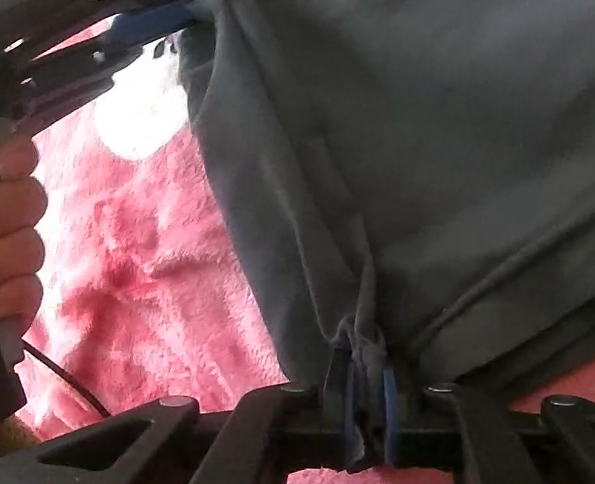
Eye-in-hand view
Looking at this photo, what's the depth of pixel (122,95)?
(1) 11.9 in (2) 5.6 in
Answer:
1
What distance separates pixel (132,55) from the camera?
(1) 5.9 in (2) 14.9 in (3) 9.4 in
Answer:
3
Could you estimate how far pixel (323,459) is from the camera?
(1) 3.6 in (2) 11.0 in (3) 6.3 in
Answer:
1
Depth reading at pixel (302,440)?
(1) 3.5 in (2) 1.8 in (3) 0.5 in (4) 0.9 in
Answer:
1
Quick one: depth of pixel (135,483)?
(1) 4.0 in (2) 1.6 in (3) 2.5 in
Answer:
3
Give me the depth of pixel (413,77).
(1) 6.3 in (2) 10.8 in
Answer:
1
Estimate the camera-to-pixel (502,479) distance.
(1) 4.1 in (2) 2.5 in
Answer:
2
